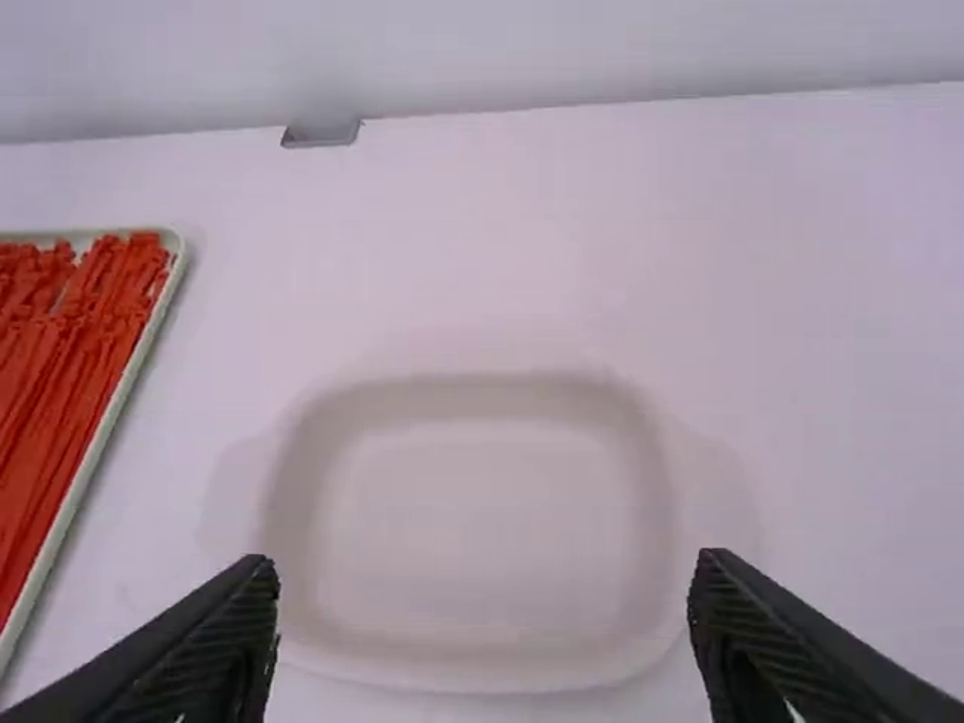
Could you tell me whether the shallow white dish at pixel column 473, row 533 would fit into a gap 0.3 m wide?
yes

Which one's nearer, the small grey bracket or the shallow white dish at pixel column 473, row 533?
The shallow white dish is nearer.

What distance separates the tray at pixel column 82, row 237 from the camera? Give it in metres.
0.440 m or so.

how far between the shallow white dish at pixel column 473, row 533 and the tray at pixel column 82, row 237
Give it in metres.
Around 0.379 m, point to point.

